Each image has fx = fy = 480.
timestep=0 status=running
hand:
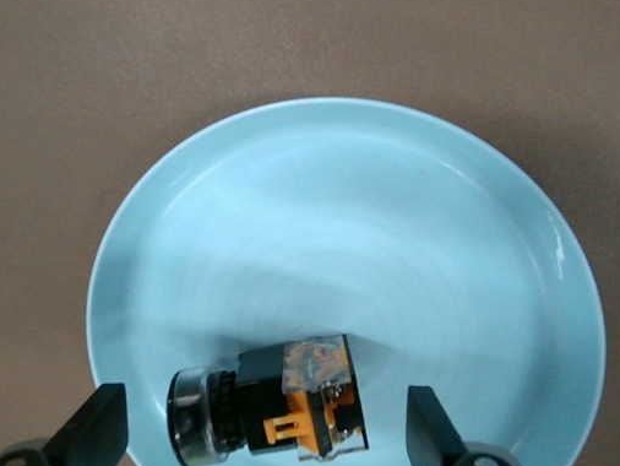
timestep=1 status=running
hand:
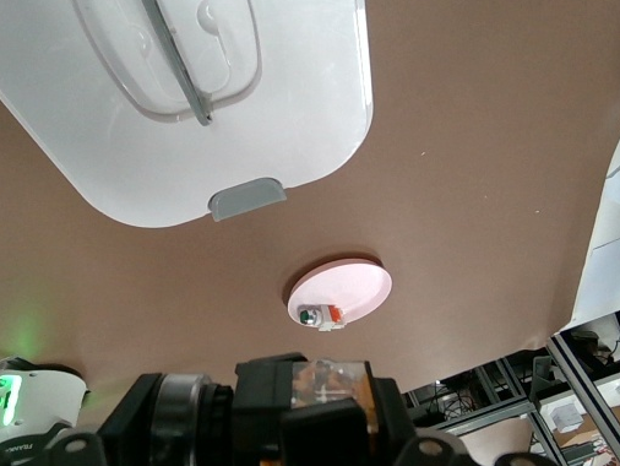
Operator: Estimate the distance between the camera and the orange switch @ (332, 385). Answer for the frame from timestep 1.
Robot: 139mm, roughly.
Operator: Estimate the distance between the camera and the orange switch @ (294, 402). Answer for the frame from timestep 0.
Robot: Close to 157mm.
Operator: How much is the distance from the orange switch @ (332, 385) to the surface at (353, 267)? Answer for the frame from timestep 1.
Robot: ~631mm
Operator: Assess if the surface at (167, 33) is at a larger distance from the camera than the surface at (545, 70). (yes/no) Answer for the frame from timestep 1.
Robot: No.
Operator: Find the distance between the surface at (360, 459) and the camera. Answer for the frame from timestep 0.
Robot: 193mm.
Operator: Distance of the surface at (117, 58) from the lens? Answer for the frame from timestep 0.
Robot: The camera is 174mm from the surface at (117, 58).
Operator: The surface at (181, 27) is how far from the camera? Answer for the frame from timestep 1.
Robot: It's roughly 282mm from the lens.
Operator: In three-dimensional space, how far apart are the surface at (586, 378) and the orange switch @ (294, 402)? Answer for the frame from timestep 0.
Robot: Approximately 99mm.
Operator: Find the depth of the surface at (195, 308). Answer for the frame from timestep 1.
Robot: Depth: 765mm.
